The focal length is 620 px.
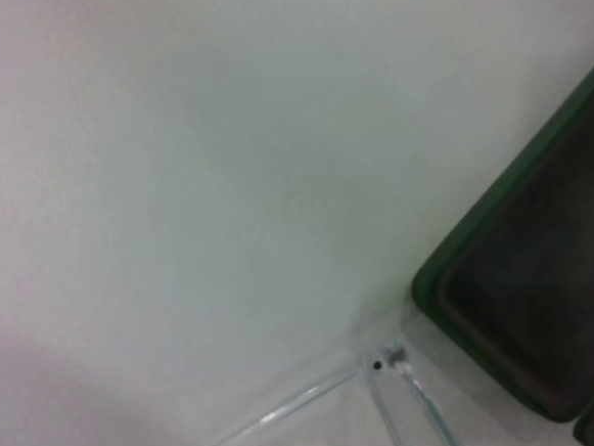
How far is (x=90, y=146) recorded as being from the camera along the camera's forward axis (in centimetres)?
17.0

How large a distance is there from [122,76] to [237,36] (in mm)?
34

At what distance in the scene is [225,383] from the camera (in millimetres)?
178

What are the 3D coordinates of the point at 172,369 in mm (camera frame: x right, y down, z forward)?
(-35, 41, 175)

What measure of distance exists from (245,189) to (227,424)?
6.8 centimetres

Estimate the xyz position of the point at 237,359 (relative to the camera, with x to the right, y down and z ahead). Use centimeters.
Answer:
(-1.7, 3.9, 17.9)

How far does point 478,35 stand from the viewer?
0.193m

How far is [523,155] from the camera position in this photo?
0.632 ft

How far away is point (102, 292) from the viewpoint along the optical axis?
0.171 m

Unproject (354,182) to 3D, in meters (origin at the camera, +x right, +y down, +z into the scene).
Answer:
(0.017, -0.012, 0.185)

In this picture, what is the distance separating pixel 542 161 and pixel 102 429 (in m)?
0.149

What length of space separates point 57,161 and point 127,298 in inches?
1.63

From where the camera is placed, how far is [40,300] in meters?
0.168

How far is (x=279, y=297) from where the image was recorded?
18.1cm

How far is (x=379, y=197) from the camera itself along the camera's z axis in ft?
0.612

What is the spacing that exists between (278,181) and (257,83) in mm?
29

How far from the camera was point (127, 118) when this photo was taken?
0.565 feet

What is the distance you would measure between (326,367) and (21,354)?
3.32 inches
